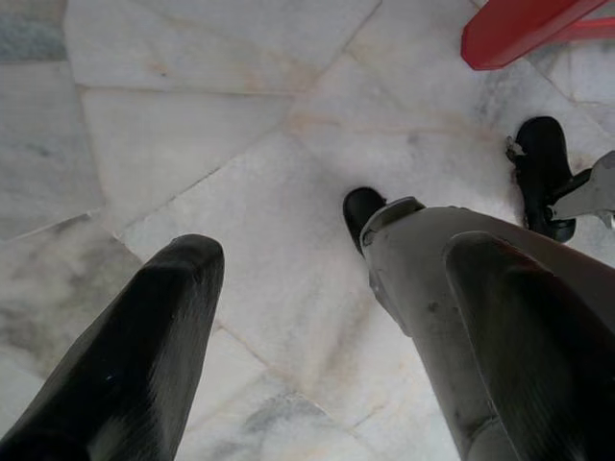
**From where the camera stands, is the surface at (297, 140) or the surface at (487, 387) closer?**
surface at (487, 387)

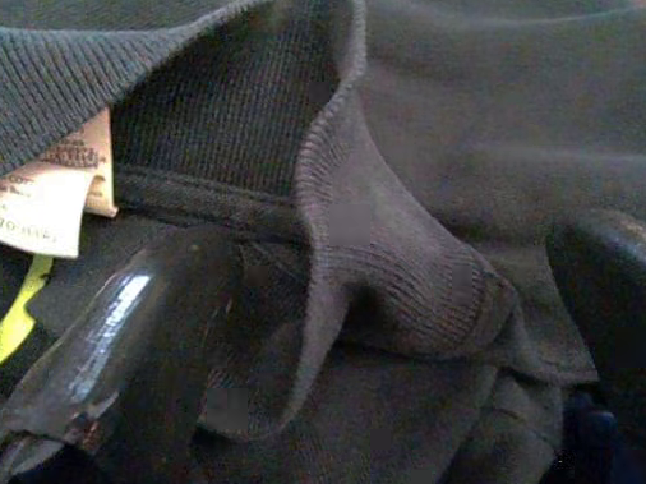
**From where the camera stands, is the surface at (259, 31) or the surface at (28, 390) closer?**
surface at (28, 390)

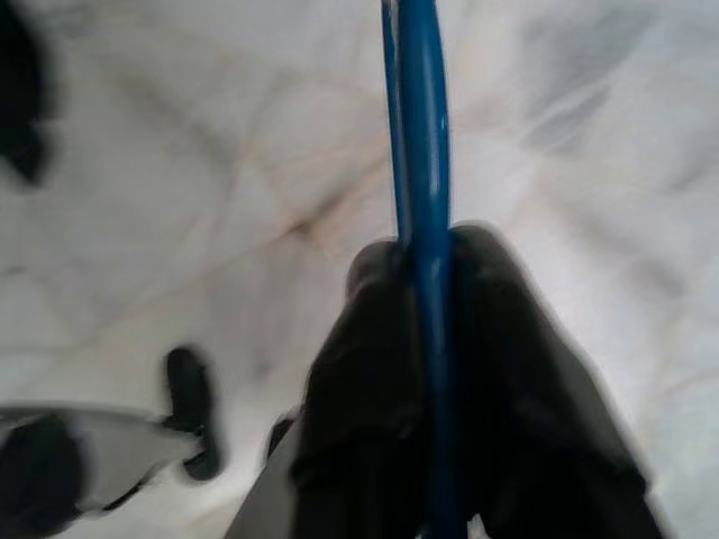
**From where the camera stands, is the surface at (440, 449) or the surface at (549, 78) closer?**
surface at (440, 449)

